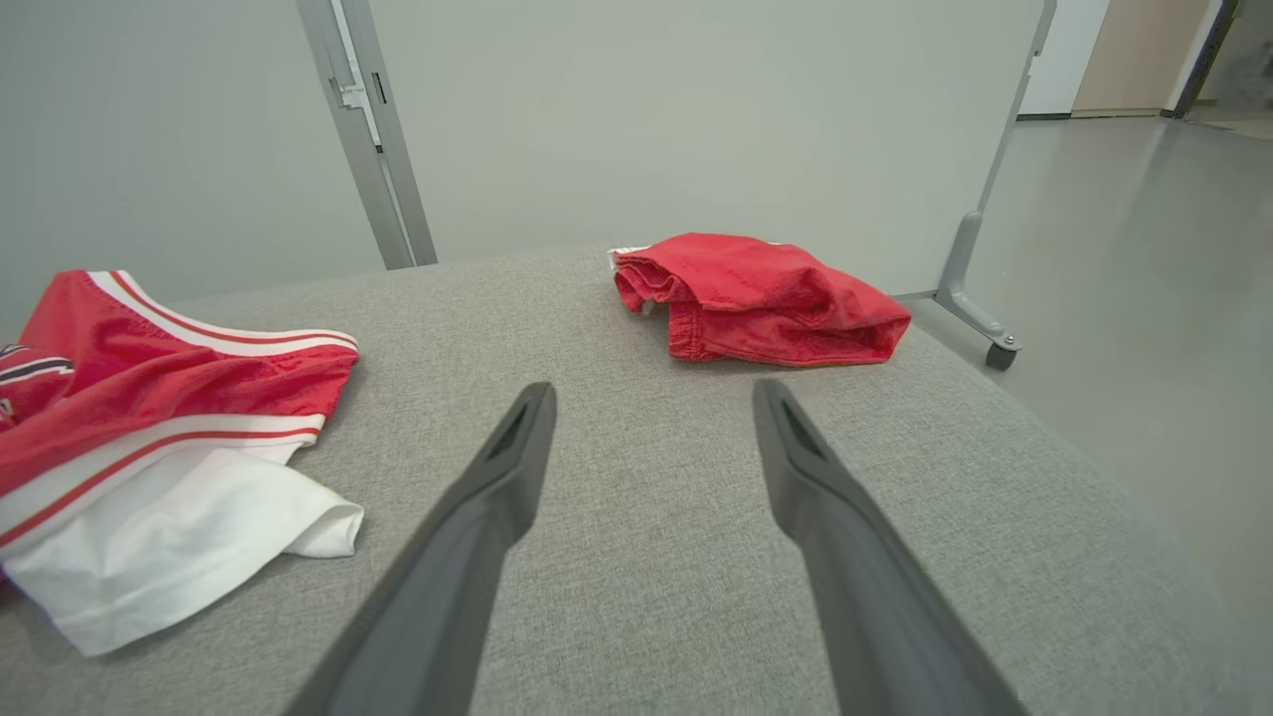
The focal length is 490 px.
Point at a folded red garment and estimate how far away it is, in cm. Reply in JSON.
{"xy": [766, 299], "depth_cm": 27.1}
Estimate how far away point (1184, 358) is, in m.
1.060
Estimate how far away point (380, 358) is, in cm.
30.9
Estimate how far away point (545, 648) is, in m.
0.175
